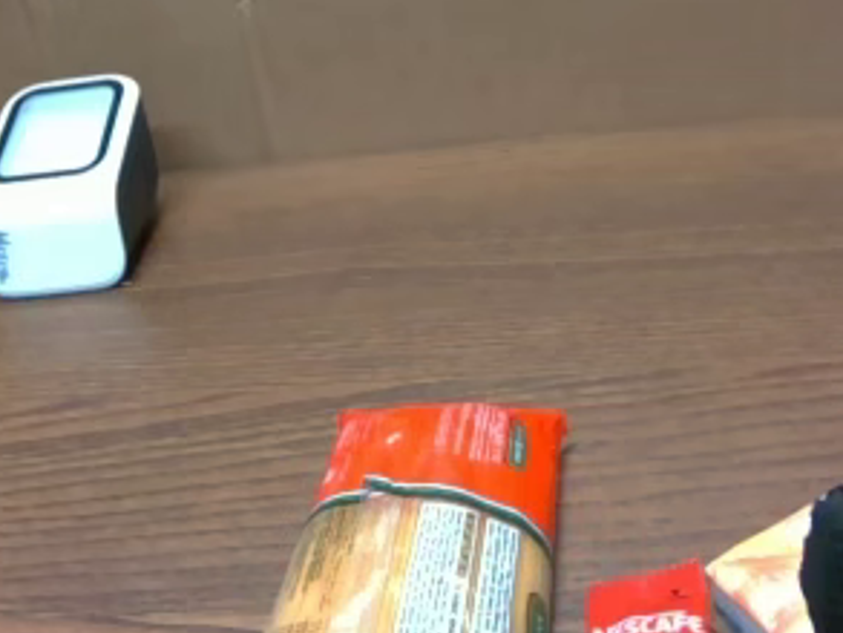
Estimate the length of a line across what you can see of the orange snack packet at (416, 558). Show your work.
Actual span ≈ 8.0 cm
Edges: (296, 550), (551, 568)
Span in pixels = √((551 - 296)² + (568 - 550)²) = 256 px
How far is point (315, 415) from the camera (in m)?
0.399
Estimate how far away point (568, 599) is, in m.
0.296
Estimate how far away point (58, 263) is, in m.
0.524
